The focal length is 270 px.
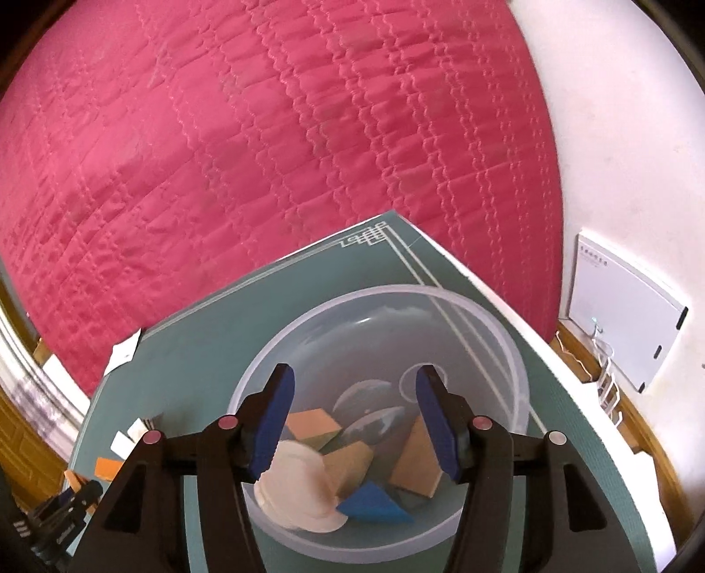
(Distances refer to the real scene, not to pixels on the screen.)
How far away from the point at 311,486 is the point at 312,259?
371mm

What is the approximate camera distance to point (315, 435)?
0.573 feet

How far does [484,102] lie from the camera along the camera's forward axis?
0.405m

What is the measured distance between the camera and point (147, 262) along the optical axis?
1.495 ft

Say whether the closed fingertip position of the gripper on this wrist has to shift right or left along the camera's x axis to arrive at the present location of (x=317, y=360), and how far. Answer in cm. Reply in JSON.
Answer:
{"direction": "left", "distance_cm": 3.6}

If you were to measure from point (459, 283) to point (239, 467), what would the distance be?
0.266 m

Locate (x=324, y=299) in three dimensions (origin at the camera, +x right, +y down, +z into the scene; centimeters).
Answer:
(-3.6, 0.2, 34.2)

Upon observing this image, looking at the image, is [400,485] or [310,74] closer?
[400,485]

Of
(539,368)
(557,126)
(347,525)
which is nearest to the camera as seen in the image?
(347,525)

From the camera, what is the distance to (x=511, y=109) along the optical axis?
415 millimetres

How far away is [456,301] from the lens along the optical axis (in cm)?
20.9

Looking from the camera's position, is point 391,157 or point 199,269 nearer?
point 391,157

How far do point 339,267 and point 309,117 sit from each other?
0.904 feet

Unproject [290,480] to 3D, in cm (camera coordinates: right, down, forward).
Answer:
(-3.6, 10.2, 12.5)

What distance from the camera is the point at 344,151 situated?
0.436 metres

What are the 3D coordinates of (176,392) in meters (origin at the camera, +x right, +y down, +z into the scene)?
(-0.244, 0.128, 0.299)

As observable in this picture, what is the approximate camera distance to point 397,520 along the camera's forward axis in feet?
0.388

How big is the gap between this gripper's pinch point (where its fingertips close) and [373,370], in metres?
0.098

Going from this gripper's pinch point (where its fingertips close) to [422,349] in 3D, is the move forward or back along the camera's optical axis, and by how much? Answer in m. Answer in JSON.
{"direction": "forward", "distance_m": 0.091}

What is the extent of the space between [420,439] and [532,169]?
0.651 metres

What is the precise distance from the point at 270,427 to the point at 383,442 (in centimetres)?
11.6

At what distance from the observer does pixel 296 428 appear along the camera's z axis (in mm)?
181

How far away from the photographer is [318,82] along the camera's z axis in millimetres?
360

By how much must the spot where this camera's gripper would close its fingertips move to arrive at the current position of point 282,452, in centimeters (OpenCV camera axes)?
(-4.4, 5.6, 1.1)

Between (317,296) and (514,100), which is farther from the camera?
(514,100)

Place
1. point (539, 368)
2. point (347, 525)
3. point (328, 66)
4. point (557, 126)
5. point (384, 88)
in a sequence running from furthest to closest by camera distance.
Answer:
point (557, 126) > point (384, 88) > point (328, 66) > point (539, 368) > point (347, 525)

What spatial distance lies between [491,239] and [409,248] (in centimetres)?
32.7
